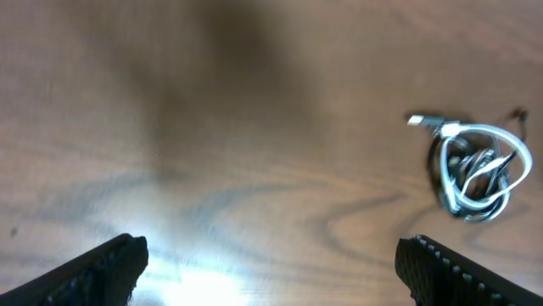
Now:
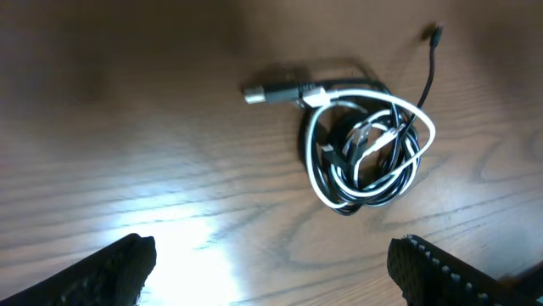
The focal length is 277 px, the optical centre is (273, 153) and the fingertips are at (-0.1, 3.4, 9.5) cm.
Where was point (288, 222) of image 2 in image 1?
[410, 212]
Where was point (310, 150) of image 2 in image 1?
[445, 159]
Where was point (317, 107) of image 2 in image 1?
[446, 137]
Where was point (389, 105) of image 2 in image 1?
[495, 146]
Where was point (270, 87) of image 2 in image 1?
[427, 114]
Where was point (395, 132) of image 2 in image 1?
[500, 161]
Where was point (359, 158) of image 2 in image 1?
[471, 176]
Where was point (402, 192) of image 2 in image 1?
[491, 219]
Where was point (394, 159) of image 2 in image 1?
[491, 188]
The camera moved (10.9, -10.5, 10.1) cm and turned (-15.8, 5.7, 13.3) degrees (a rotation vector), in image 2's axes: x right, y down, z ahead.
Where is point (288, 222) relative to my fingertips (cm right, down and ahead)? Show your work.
Same point in image 1: (410, 212)
Lens distortion: small
With the camera's turn undone = (410, 212) rotated by (15.8, -5.7, -13.3) degrees = (377, 106)
Parallax in y = 106 - 222 = -116 px
Pixels from centre = 106 - 153 = -47 px
Depth = (focal length × move down - pixels from centre × move ahead) / parallax = (277 × (-10.5) - (-47) × 10.1) / (-116) = (-2908.5 - (-474.7)) / (-116) = -2433.8 / (-116) = 21.0 cm
Right of the camera = (x - centre x) × depth / focal length = (288 - 273) × 21.0 / 277 = 1.1 cm
Down from the camera = (y - centre y) × depth / focal length = (222 - 153) × 21.0 / 277 = 5.2 cm
From the fingertips = (right, down, depth) - fingertips = (1.1, 5.2, 21.0) - (-0.1, 3.4, 9.5) = (1.2, 1.8, 11.5) cm
Between the fingers? no
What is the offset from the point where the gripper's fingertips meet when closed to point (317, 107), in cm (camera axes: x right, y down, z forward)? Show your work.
Same point in image 1: (446, 137)
Lens distortion: small
With the camera's turn undone = (446, 137) rotated by (15.8, -5.7, -13.3) degrees = (404, 23)
Parallax in x = 404 - 317 = 87 px
Pixels from centre = 404 - 273 = 131 px
Depth = (focal length × move right - pixels from centre × move ahead) / parallax = (277 × 10.9 - 131 × 10.1) / 87 = (3019.3 - 1323.1) / 87 = 1696.2 / 87 = 19.5 cm
Right of the camera = (x - centre x) × depth / focal length = (317 - 273) × 19.5 / 277 = 3.1 cm
Down from the camera = (y - centre y) × depth / focal length = (107 - 153) × 19.5 / 277 = -3.2 cm
From the fingertips = (right, down, depth) - fingertips = (3.1, -3.2, 19.5) - (-0.1, 3.4, 9.5) = (3.2, -6.6, 10.0) cm
Between the fingers? no
